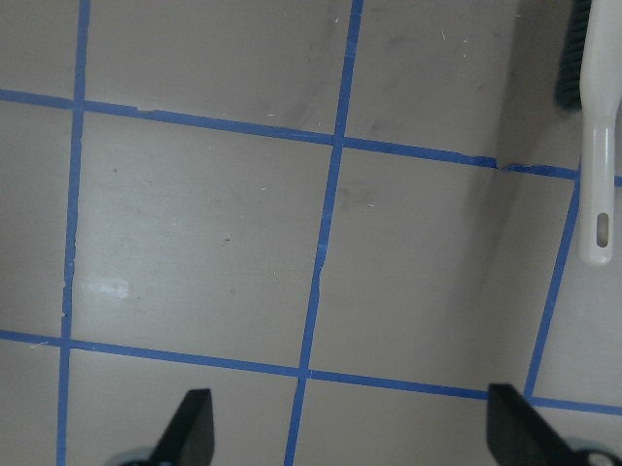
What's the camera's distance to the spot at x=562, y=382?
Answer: ~47.4 centimetres
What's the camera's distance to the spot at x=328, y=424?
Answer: ~48.0 centimetres
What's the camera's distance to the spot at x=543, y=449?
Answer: ~11.0 centimetres
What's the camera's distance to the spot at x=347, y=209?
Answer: ~43.7 centimetres
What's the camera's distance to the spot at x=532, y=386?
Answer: ~47.4 centimetres
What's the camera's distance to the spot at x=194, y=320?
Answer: ~45.7 centimetres
